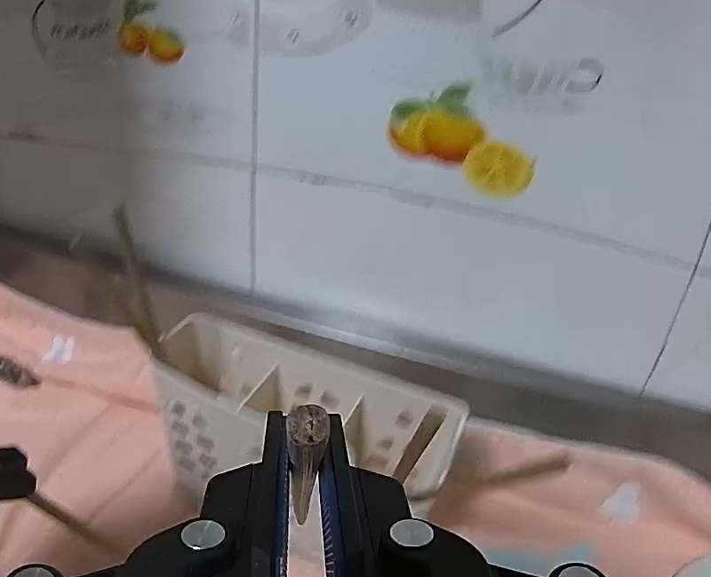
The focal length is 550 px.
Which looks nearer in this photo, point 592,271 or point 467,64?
point 467,64

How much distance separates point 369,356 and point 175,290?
0.172m

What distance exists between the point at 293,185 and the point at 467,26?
170 mm

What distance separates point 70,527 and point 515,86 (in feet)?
1.438

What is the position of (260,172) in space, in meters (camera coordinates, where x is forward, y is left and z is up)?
(0.398, 0.070, 0.087)

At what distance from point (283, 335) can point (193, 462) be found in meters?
0.125

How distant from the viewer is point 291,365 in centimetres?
35.4

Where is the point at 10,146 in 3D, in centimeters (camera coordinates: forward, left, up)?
(46.5, 34.8, 14.8)

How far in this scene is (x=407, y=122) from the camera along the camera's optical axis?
347 millimetres

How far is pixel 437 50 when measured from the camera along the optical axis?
318mm

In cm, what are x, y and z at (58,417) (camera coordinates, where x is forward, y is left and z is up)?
(43.6, 26.8, -11.9)

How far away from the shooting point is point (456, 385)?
400 millimetres

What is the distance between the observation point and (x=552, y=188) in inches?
13.29

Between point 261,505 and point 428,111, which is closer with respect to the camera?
point 261,505

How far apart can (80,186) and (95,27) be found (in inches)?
6.12

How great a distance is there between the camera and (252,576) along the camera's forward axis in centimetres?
7.0

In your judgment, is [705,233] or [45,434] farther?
[45,434]

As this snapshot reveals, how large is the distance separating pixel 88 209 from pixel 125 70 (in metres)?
0.148

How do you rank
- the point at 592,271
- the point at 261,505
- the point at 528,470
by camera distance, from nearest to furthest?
the point at 261,505, the point at 592,271, the point at 528,470

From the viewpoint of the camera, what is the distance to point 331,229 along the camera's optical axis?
402mm

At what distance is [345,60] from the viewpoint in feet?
1.110

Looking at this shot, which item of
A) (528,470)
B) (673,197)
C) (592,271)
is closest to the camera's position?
(673,197)

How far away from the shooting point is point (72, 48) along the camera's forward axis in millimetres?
390
